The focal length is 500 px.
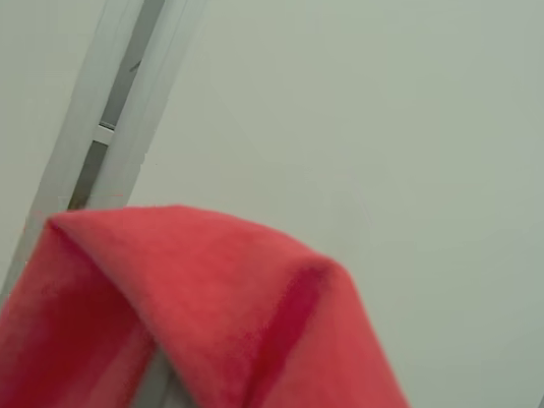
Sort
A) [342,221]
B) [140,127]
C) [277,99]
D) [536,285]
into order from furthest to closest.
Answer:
[536,285]
[342,221]
[277,99]
[140,127]

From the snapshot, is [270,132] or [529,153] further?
[529,153]

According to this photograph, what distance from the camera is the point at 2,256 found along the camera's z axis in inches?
18.75

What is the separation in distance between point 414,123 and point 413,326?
12.14 inches

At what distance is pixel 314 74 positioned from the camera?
1.978ft

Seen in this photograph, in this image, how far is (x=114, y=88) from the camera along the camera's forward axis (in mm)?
494

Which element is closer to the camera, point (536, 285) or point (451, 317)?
point (451, 317)

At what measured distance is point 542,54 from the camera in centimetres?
79.8

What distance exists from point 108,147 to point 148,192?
0.066 meters

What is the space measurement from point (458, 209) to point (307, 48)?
1.167ft

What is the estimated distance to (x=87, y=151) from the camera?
49.7 centimetres

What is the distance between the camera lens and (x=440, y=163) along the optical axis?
2.418ft

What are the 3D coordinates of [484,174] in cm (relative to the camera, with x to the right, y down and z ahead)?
(31.9, -4.4, 78.8)

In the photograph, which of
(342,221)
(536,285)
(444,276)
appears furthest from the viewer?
(536,285)

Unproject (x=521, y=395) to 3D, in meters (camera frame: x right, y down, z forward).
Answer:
(0.465, 0.360, 0.978)

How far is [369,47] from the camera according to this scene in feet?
2.078

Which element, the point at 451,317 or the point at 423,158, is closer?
the point at 423,158

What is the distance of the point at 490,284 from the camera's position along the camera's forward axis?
853 millimetres

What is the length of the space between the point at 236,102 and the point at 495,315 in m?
0.607

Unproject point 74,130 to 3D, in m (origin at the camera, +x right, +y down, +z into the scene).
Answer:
(-0.199, -0.074, 0.484)

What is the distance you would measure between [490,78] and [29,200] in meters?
0.647

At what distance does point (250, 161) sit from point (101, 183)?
17.5 centimetres

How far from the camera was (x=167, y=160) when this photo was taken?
53.6 centimetres
